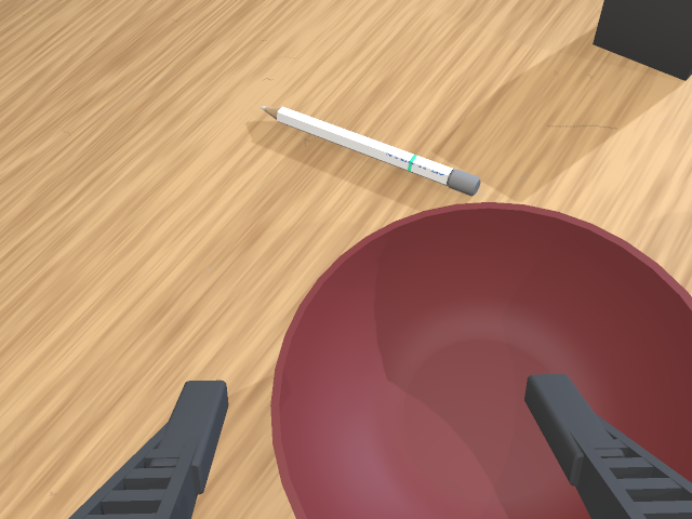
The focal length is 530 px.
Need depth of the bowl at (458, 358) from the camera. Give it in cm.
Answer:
Around 21.4 cm
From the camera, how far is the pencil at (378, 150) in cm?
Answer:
Around 27.2 cm
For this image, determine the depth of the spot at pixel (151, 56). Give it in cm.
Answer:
Around 36.2 cm
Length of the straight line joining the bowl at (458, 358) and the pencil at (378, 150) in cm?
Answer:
Around 11.5 cm
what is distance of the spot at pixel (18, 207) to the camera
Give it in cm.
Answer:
Around 30.8 cm
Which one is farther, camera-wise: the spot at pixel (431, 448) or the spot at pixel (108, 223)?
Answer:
The spot at pixel (108, 223)
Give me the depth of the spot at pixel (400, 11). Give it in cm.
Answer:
Around 34.2 cm
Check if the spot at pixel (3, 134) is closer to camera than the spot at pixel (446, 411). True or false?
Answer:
False
